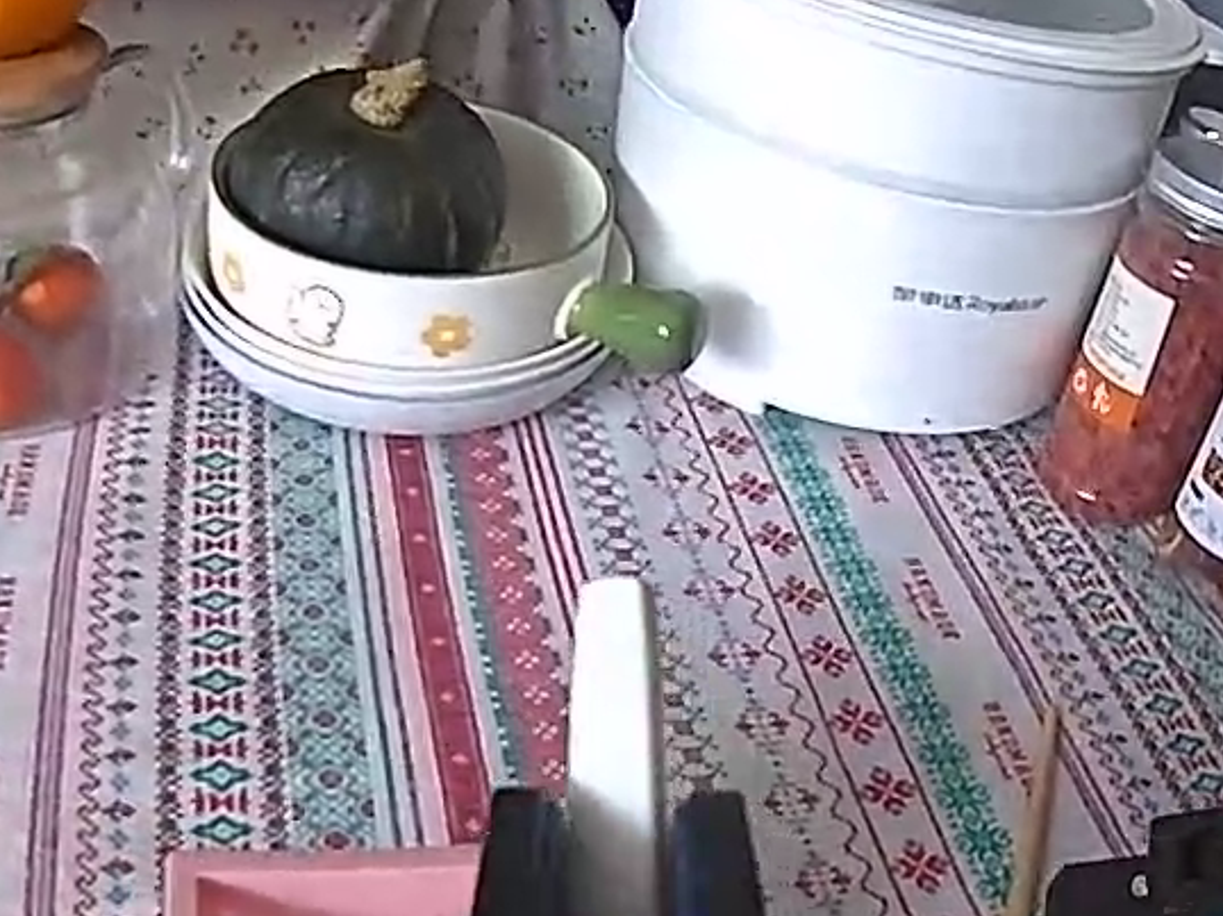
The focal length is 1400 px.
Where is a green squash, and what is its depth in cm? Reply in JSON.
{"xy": [362, 164], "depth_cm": 46.3}
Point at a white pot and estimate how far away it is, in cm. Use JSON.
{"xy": [855, 298], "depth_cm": 50.2}
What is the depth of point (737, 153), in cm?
49.3
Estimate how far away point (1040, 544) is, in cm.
51.8
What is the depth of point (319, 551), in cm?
45.0
